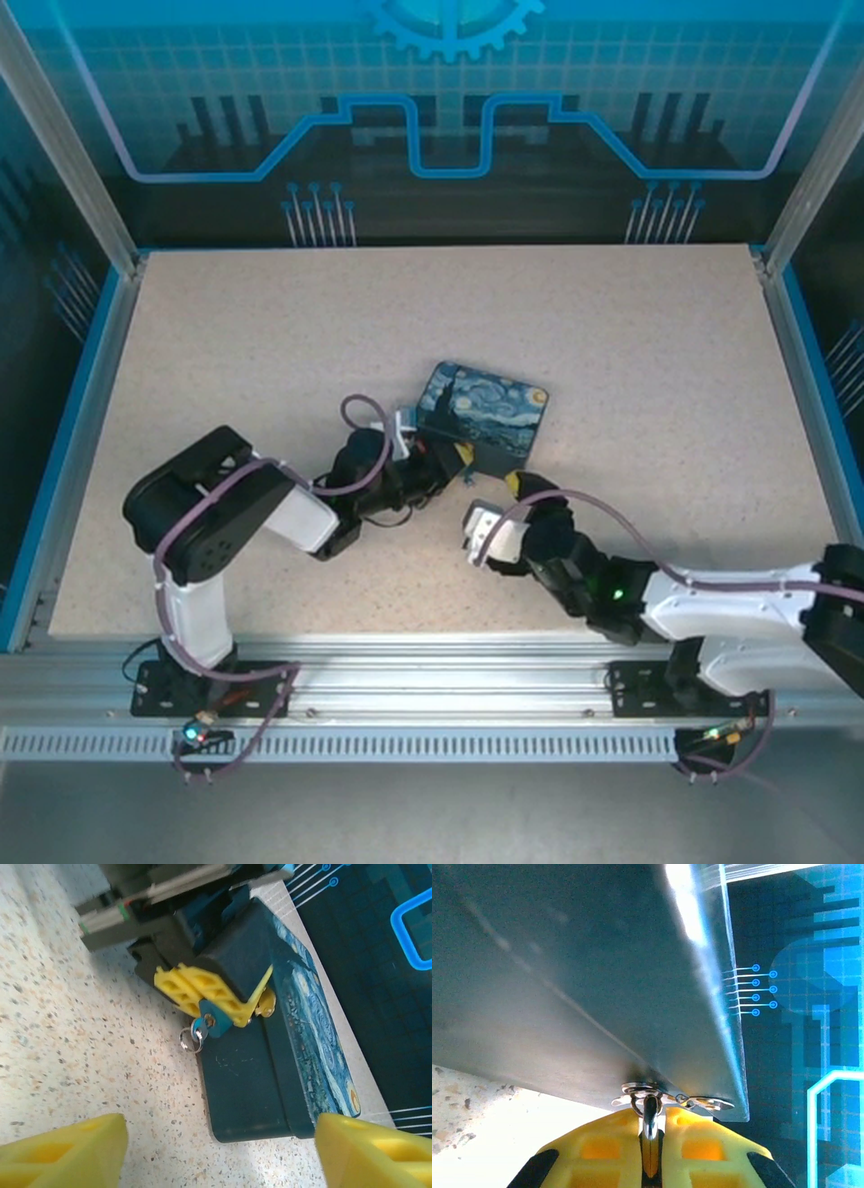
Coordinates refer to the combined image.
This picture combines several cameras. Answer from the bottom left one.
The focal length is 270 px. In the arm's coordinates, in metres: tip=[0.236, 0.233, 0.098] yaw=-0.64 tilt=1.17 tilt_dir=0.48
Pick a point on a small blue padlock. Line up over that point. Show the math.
Small blue padlock: pixel (218, 1018)
Spot straight below the gripper: (108, 1145)
Error right in the image: about 0.022 m
Error up in the image: about 0.065 m
Image right, in the arm's axes = (cos(yaw), sin(yaw)) = (cos(-0.64), sin(-0.64)) = (0.802, -0.597)
Image up, in the arm's axes = (-sin(yaw), cos(yaw)) = (0.597, 0.802)
Move = error right * image right + error up * image up = 0.022 * (0.802, -0.597) + 0.065 * (0.597, 0.802) = (0.056, 0.039) m
New position = tip + move = (0.236, 0.233) + (0.056, 0.039) = (0.292, 0.272) m
Length of the move = sqrt(0.056^2 + 0.039^2) = 0.068 m
Lined up already (within 0.02 m)? 0.068 >= 0.02, so no
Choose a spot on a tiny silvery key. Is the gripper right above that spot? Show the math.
Tiny silvery key: pixel (202, 1029)
Spot straight below the gripper: (108, 1145)
Error right in the image: about 0.016 m
Error up in the image: about 0.058 m
Image right, in the arm's axes = (cos(yaw), sin(yaw)) = (cos(-0.64), sin(-0.64)) = (0.802, -0.597)
Image up, in the arm's axes = (-sin(yaw), cos(yaw)) = (0.597, 0.802)
Move = error right * image right + error up * image up = 0.016 * (0.802, -0.597) + 0.058 * (0.597, 0.802) = (0.047, 0.037) m
New position = tip + move = (0.236, 0.233) + (0.047, 0.037) = (0.283, 0.270) m
Length of the move = sqrt(0.047^2 + 0.037^2) = 0.060 m
Lined up (within 0.02 m)? 0.060 >= 0.02, so no
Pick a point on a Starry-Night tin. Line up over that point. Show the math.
Starry-Night tin: pixel (270, 1066)
Spot straight below the gripper: (108, 1145)
Error right in the image: about 0.062 m
Error up in the image: about 0.045 m
Image right, in the arm's axes = (cos(yaw), sin(yaw)) = (cos(-0.64), sin(-0.64)) = (0.802, -0.597)
Image up, in the arm's axes = (-sin(yaw), cos(yaw)) = (0.597, 0.802)
Move = error right * image right + error up * image up = 0.062 * (0.802, -0.597) + 0.045 * (0.597, 0.802) = (0.077, -0.001) m
New position = tip + move = (0.236, 0.233) + (0.077, -0.001) = (0.313, 0.232) m
Length of the move = sqrt(0.077^2 + (-0.001)^2) = 0.077 m
Lined up already (within 0.02 m)? 0.077 >= 0.02, so no
